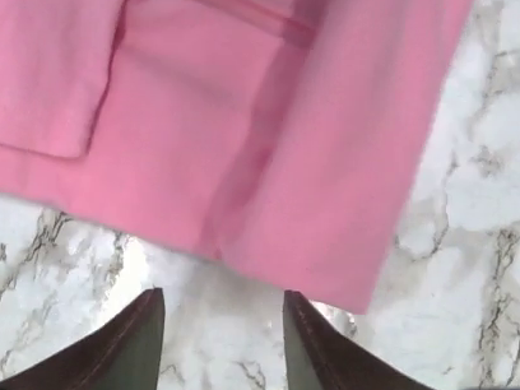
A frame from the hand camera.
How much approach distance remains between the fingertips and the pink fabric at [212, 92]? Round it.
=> 5 in
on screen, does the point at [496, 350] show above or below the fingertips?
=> Below
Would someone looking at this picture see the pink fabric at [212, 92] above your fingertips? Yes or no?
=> Yes
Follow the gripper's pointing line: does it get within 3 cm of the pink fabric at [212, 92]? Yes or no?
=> Yes
